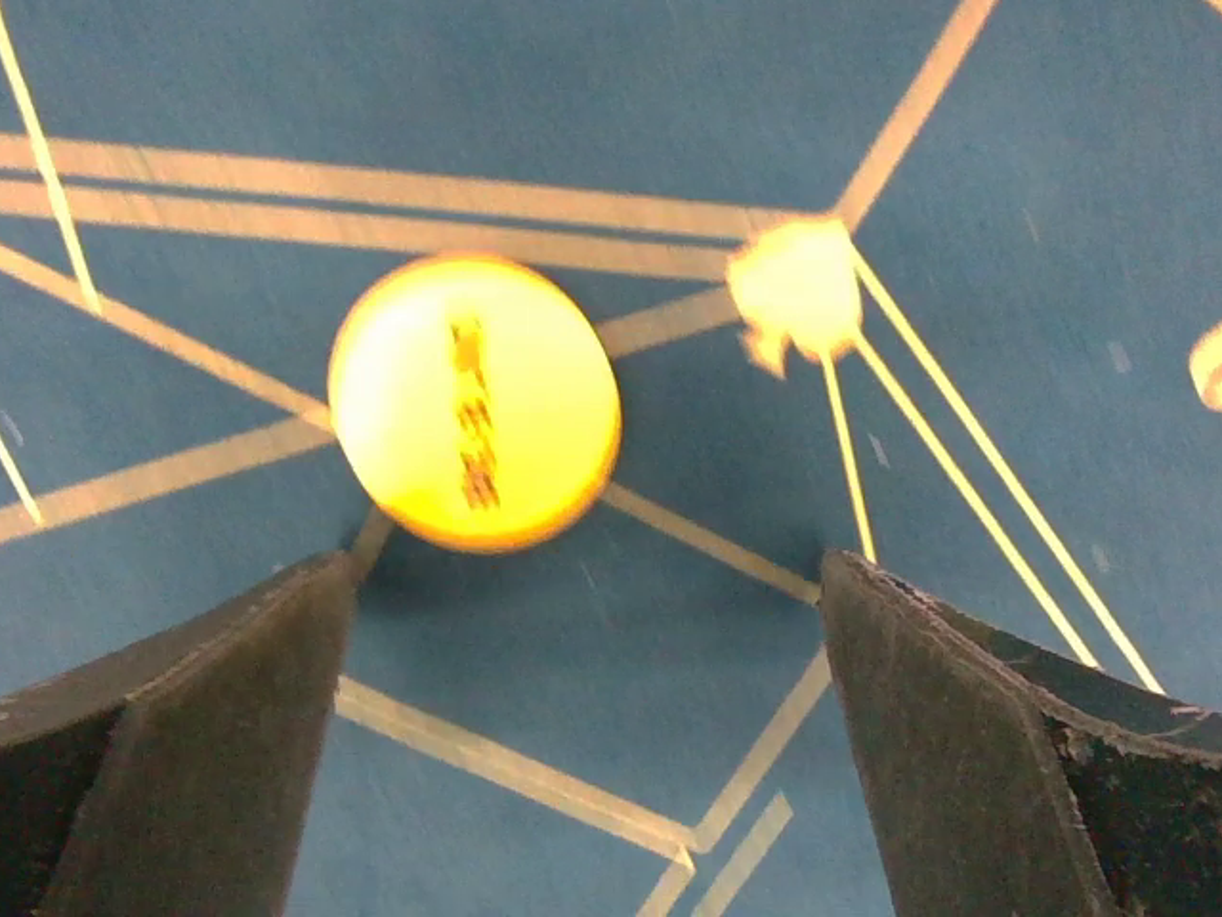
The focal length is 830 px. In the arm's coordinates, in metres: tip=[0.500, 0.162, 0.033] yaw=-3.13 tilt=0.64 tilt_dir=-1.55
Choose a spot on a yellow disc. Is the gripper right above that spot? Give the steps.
Yellow disc: at (470, 373)
Spot straight below the gripper: (579, 603)
Offset right in the image ~ -0.019 m
Offset up in the image ~ 0.043 m
Image right, in the arm's axes = (cos(yaw), sin(yaw)) = (cos(-3.13), sin(-3.13)) = (-1.000, -0.012)
Image up, in the arm's axes = (-sin(yaw), cos(yaw)) = (0.012, -1.000)
Move = offset right * image right + offset up * image up = -0.019 * (-1.000, -0.012) + 0.043 * (0.012, -1.000) = (0.020, -0.043) m
Goal = tip + move = (0.500, 0.162) + (0.020, -0.043) = (0.520, 0.119) m
Length of the move = sqrt(0.020**2 + (-0.043)**2) = 0.047 m
Lined up (within 0.02 m)? 0.047 >= 0.02, so no
